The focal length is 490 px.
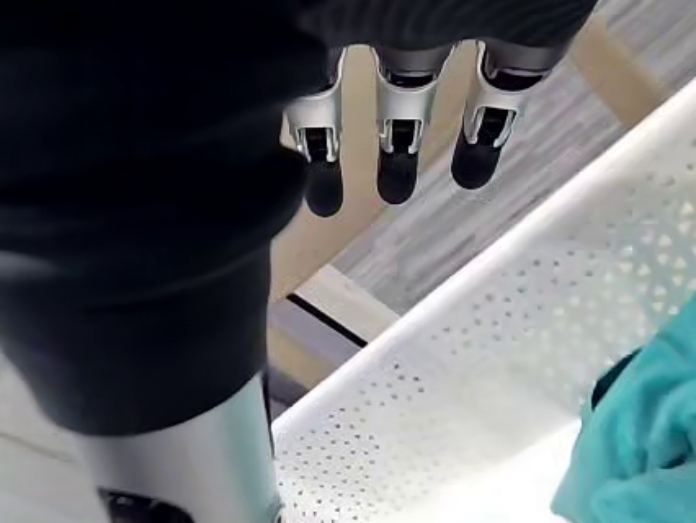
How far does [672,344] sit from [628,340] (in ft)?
0.10

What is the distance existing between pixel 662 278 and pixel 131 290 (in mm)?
280

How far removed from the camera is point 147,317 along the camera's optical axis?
0.06 m

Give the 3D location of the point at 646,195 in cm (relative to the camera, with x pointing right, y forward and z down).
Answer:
(14.5, 23.1, -3.2)

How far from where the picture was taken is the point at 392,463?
14.27 inches

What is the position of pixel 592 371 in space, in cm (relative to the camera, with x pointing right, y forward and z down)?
(15.2, 29.6, 6.9)

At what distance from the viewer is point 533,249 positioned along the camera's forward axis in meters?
0.25

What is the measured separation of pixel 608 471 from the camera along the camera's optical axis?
0.813ft

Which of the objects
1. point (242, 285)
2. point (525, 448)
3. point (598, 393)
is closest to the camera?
point (242, 285)

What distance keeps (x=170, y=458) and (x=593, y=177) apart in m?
0.22

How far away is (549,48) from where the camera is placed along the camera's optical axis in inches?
3.11

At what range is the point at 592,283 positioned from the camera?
262 millimetres

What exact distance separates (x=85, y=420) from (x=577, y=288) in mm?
255

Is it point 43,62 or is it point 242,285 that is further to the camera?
point 242,285

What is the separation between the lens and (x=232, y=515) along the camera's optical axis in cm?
8.4

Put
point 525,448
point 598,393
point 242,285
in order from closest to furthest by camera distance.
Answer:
1. point 242,285
2. point 598,393
3. point 525,448

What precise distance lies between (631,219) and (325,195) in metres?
0.17

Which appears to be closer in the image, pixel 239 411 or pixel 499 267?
pixel 239 411

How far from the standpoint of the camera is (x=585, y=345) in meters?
0.28

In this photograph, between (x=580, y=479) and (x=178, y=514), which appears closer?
(x=178, y=514)

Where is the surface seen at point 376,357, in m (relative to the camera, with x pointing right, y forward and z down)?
(0.018, 0.306, 0.060)

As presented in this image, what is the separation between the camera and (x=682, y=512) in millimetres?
209

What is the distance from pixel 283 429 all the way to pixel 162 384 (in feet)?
1.00
